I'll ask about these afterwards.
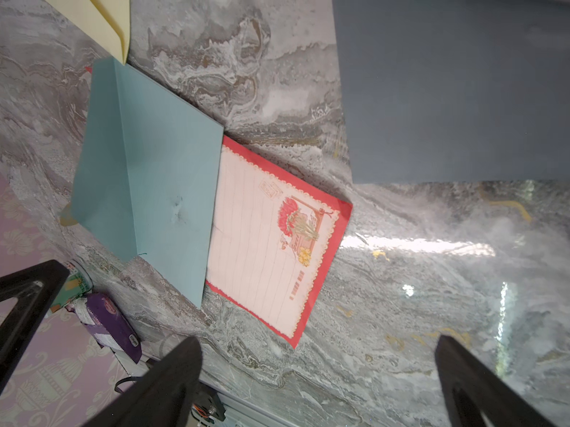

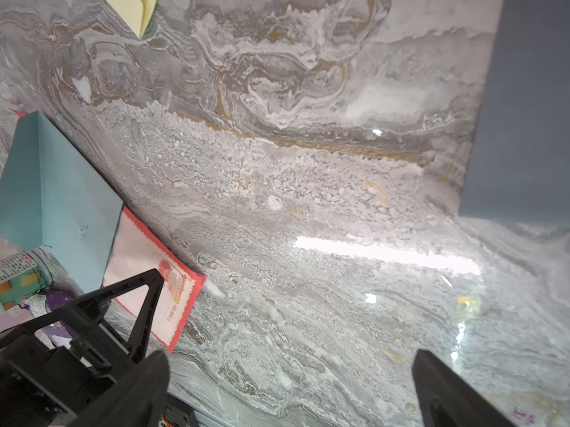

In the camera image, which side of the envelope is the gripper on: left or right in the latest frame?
Right.
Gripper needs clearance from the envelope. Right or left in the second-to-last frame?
Right.
